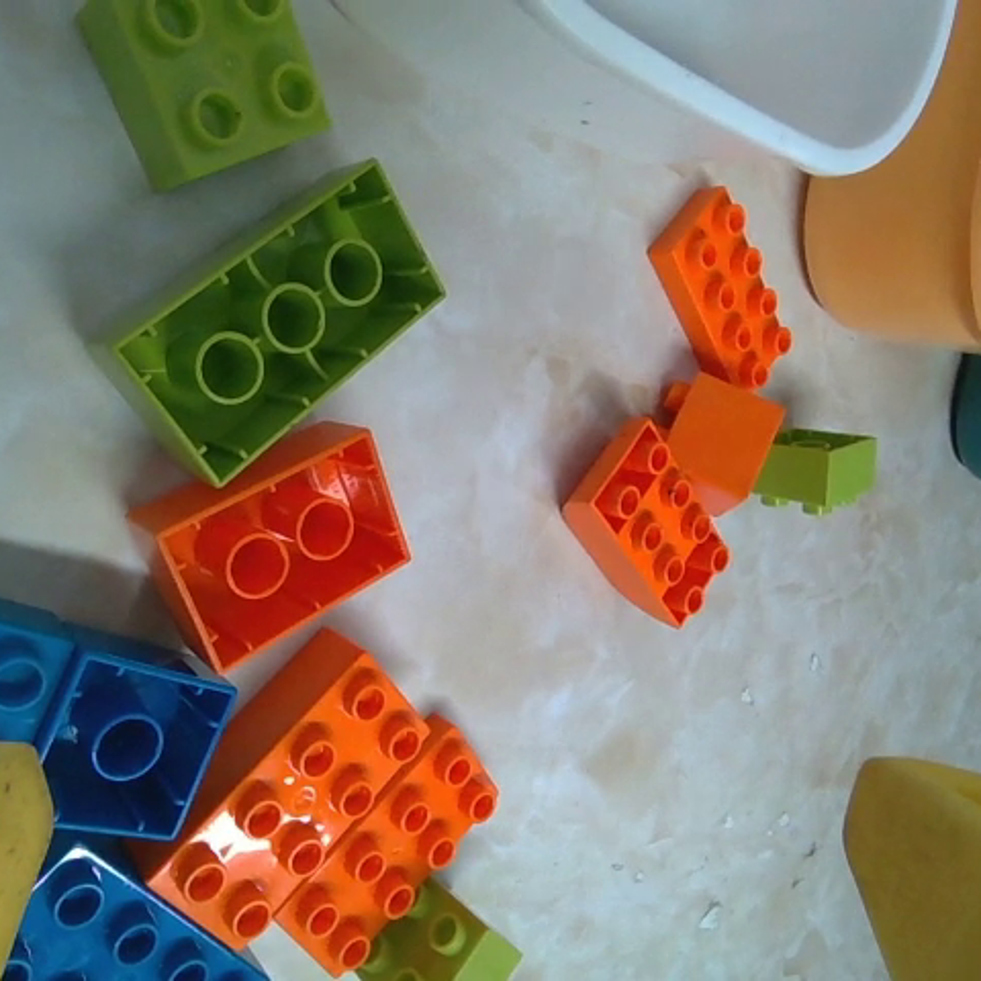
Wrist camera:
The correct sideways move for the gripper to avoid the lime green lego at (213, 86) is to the right.
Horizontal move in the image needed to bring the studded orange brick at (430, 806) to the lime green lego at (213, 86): left.
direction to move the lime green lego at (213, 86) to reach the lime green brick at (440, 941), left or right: right
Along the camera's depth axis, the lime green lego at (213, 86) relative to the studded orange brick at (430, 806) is closer.
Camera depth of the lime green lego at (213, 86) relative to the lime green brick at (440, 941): closer.
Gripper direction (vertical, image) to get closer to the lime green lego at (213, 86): up.
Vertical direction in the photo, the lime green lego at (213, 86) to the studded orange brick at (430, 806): down.
